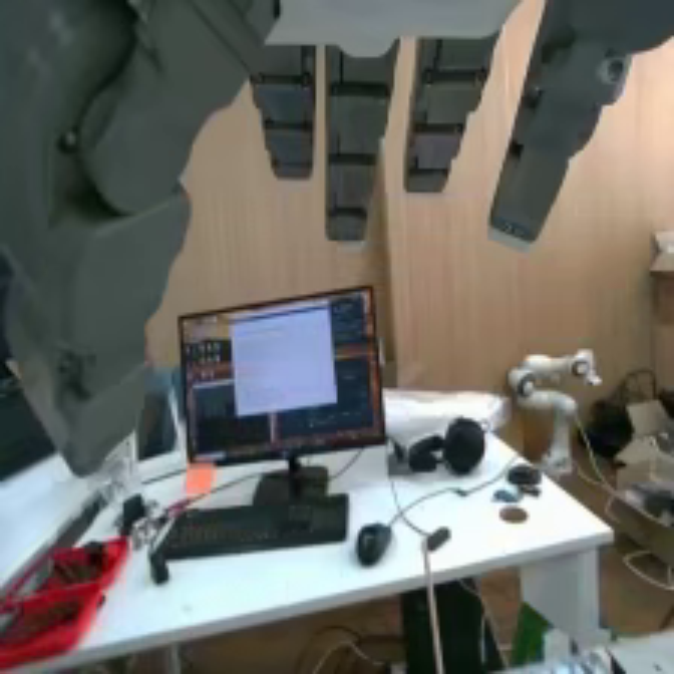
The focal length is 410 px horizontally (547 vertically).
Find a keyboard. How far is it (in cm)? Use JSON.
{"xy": [320, 522], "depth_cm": 94.4}
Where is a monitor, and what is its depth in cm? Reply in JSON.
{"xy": [290, 380], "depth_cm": 110.9}
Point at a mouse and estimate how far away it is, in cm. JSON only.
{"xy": [374, 543], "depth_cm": 81.7}
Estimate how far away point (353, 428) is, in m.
1.095
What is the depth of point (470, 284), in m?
2.654
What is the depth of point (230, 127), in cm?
262.1
